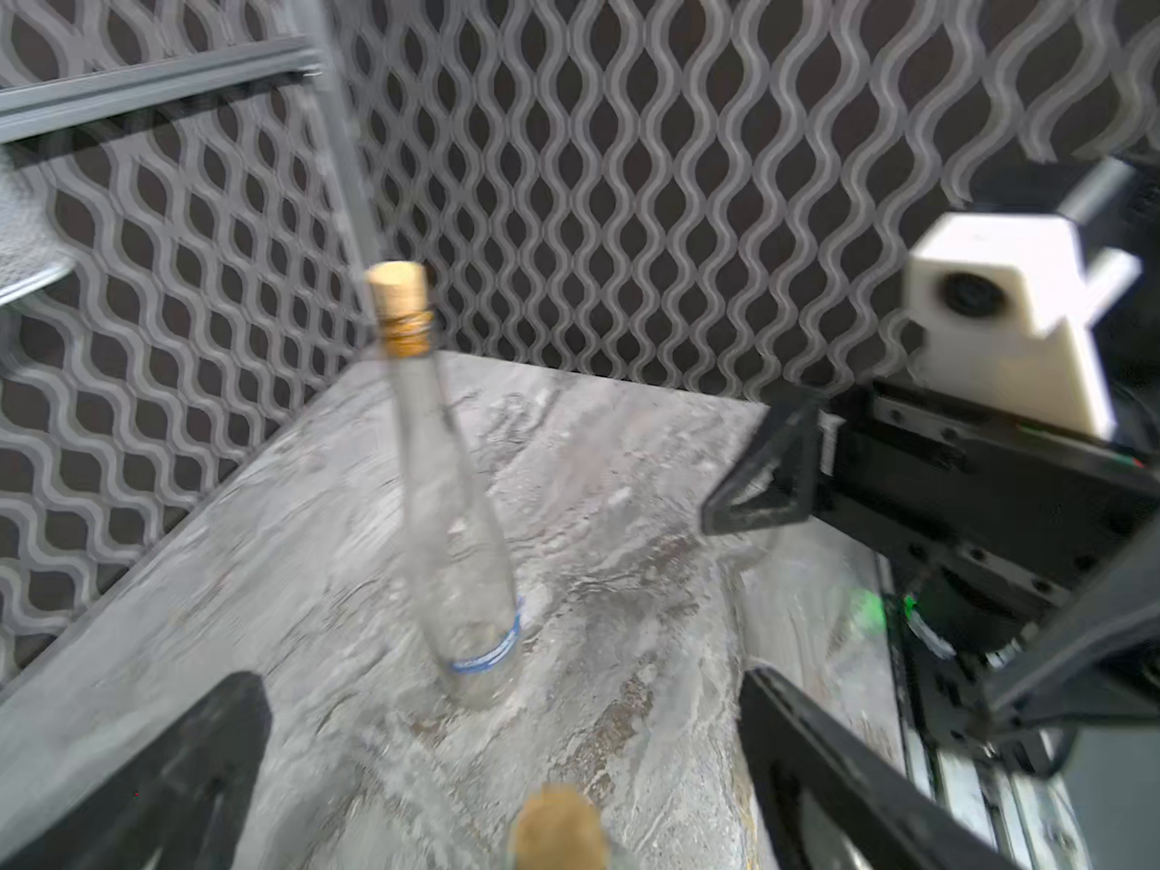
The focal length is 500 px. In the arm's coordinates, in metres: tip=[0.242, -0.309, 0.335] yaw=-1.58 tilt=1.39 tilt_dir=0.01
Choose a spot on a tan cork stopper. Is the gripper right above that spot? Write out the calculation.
Tan cork stopper: pixel (559, 840)
Going straight down, the gripper lands at: (527, 801)
Offset right in the image ≈ 0.007 m
Offset up in the image ≈ -0.008 m
Image right, in the arm's axes = (cos(yaw), sin(yaw)) = (cos(-1.58), sin(-1.58)) = (-0.009, -1.000)
Image up, in the arm's axes = (-sin(yaw), cos(yaw)) = (1.000, -0.009)
Move = offset right × image right + offset up × image up = 0.007 × (-0.009, -1.000) + (-0.008) × (1.000, -0.009) = (-0.008, -0.007) m
Target = tip + move = (0.242, -0.309) + (-0.008, -0.007) = (0.234, -0.316) m
Distance to move = √((-0.008)² + (-0.007)²) = 0.011 m
Lined up (within 0.02 m)? 0.011 < 0.02, so yes
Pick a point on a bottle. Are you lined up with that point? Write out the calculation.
Bottle: pixel (455, 550)
Going straight down, the gripper lands at: (527, 801)
Offset right in the image ≈ -0.045 m
Offset up in the image ≈ 0.150 m
Image right, in the arm's axes = (cos(yaw), sin(yaw)) = (cos(-1.58), sin(-1.58)) = (-0.009, -1.000)
Image up, in the arm's axes = (-sin(yaw), cos(yaw)) = (1.000, -0.009)
Move = offset right × image right + offset up × image up = -0.045 × (-0.009, -1.000) + 0.150 × (1.000, -0.009) = (0.150, 0.044) m
Target = tip + move = (0.242, -0.309) + (0.150, 0.044) = (0.392, -0.265) m
Distance to move = √(0.150² + 0.044²) = 0.156 m
Lined up (within 0.02 m)? 0.156 ≥ 0.02, so no
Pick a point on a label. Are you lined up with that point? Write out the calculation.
Label: pixel (485, 661)
Going straight down, the gripper lands at: (527, 801)
Offset right in the image ≈ -0.040 m
Offset up in the image ≈ 0.140 m
Image right, in the arm's axes = (cos(yaw), sin(yaw)) = (cos(-1.58), sin(-1.58)) = (-0.009, -1.000)
Image up, in the arm's axes = (-sin(yaw), cos(yaw)) = (1.000, -0.009)
Move = offset right × image right + offset up × image up = -0.040 × (-0.009, -1.000) + 0.140 × (1.000, -0.009) = (0.140, 0.039) m
Target = tip + move = (0.242, -0.309) + (0.140, 0.039) = (0.382, -0.270) m
Distance to move = √(0.140² + 0.039²) = 0.145 m
Lined up (within 0.02 m)? 0.145 ≥ 0.02, so no
